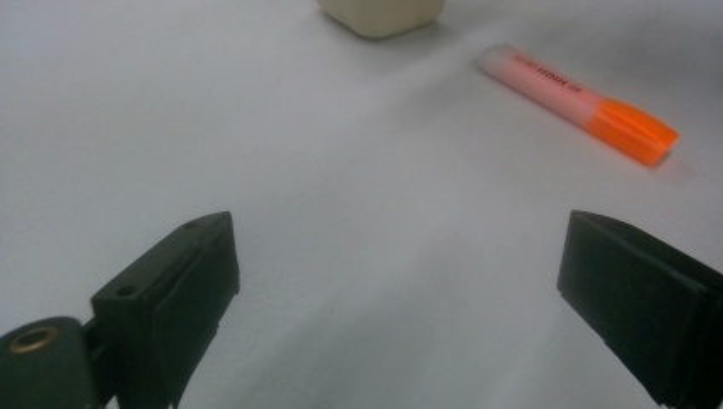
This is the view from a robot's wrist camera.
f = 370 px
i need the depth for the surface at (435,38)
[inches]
About 10.9 inches.
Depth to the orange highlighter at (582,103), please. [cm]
21.0 centimetres.
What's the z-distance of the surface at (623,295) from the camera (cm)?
7.3 centimetres, roughly.
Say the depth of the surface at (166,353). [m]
Maybe 0.060 metres.
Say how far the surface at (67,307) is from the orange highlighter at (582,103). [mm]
They're about 264 millimetres apart.
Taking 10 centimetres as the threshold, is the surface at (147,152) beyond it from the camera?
yes
